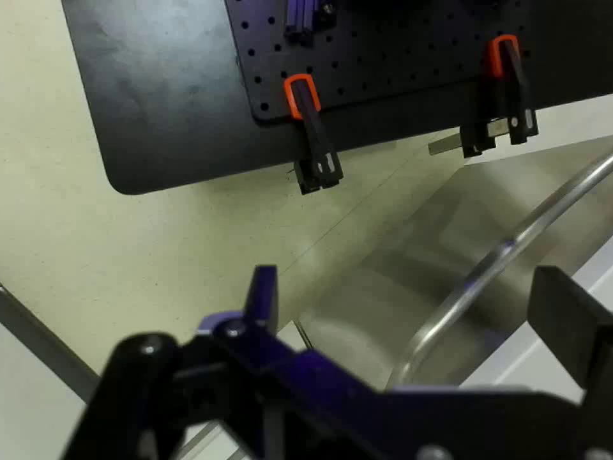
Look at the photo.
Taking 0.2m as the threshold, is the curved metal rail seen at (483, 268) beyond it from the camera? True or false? True.
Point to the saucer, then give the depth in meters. No saucer visible.
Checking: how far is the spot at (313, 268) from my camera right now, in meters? 1.368
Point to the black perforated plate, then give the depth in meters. (375, 71), 0.433m
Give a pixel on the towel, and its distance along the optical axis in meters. Not in frame.
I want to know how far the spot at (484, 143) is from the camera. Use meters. 0.481
